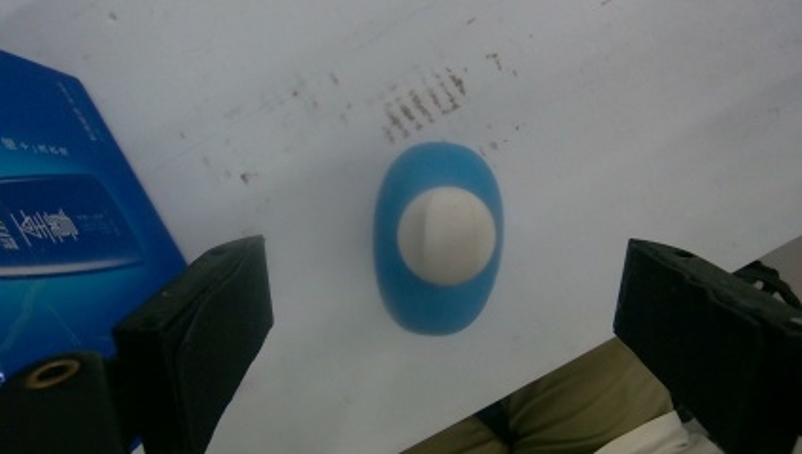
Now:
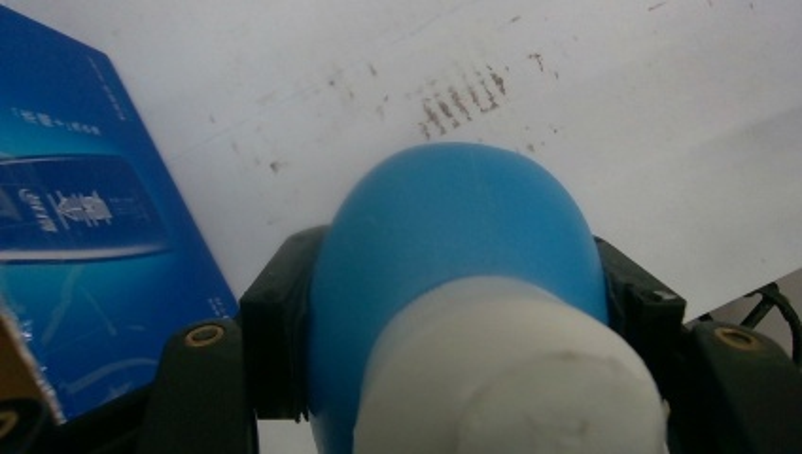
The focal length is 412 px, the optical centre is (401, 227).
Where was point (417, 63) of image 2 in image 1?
[377, 69]
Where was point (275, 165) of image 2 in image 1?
[245, 176]
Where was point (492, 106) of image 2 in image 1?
[453, 107]
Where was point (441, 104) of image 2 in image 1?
[403, 108]
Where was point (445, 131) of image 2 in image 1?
[408, 134]
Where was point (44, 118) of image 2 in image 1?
[8, 142]
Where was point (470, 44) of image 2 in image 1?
[427, 48]
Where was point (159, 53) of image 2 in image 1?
[129, 75]
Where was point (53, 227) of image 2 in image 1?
[15, 245]
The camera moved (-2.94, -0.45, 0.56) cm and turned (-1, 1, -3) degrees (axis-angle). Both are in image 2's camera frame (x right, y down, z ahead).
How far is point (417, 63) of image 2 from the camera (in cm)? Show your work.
In image 1: (377, 69)
Lens distortion: small
With the camera's turn undone = (377, 69) rotated by (1, -1, 3) degrees = (378, 59)
Shift in x = 378 - 417 = -39 px
Pixels from centre = 378 - 401 = -23 px
Depth = (focal length * move right - pixels from centre * move ahead) / shift = (412 * (-2.94) - (-23) * 0.56) / (-39) = (-1211.28 - (-12.88)) / (-39) = -1198.4 / (-39) = 30.7 cm
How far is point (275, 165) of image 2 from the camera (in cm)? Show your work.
In image 1: (245, 176)
Lens distortion: small
With the camera's turn undone = (245, 176) rotated by (1, -1, 3) degrees = (239, 160)
Shift in x = 239 - 275 = -36 px
Pixels from centre = 239 - 401 = -162 px
Depth = (focal length * move right - pixels from centre * move ahead) / shift = (412 * (-2.94) - (-162) * 0.56) / (-36) = (-1211.28 - (-90.72)) / (-36) = -1120.56 / (-36) = 31.1 cm
